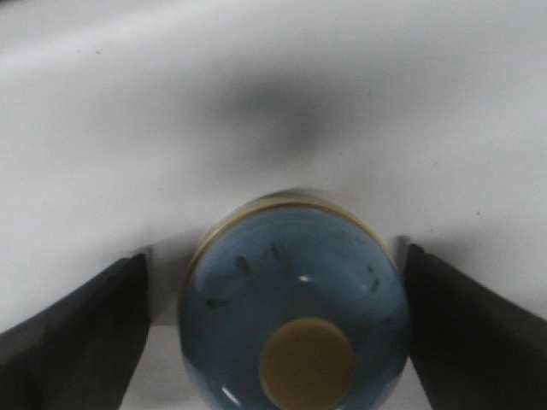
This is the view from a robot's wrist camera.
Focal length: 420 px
How far back from the lens is the bell located at (291, 299) in centimetres? 8.6 cm
What is the distance between the camera and the point at (91, 274) in centimetres? 12.8 cm
Please report the distance between the lens and the point at (483, 225). (in centimetres) 13.1 cm
How far does the bell located at (291, 299) sit from the point at (47, 321) in centimetres? 4.5 cm
Give me the depth of the point at (412, 383). (in centimetres) 13.2 cm
Depth to the point at (25, 129), please. (in centimetres) 12.6 cm
Could you work out the distance between the point at (483, 225) and the point at (91, 274) in centimetres? 12.1 cm
How far back from the lens is the point at (47, 321) in centimetres? 7.6 cm
